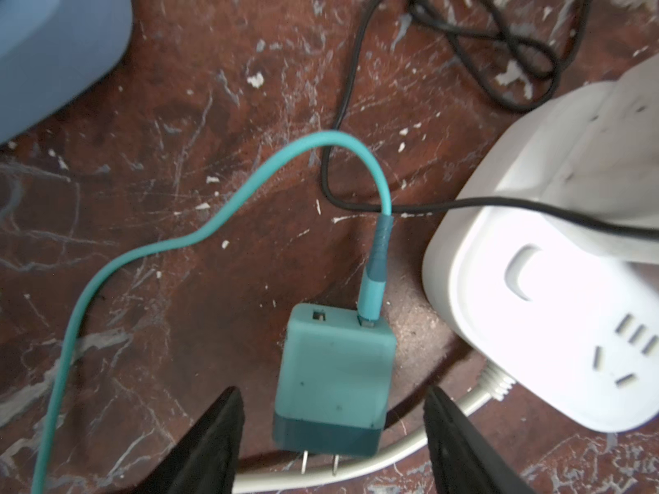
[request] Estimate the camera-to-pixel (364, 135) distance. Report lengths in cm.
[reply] about 11.7 cm
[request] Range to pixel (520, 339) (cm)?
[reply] about 9.5 cm
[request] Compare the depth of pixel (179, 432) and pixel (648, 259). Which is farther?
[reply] pixel (179, 432)
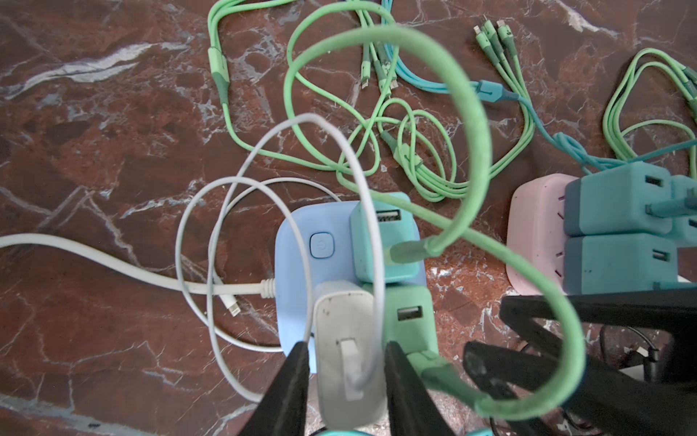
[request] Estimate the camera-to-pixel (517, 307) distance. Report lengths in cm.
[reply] about 13.4 cm
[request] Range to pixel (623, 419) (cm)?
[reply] about 6.8 cm
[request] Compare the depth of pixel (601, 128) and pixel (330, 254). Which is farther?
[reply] pixel (601, 128)
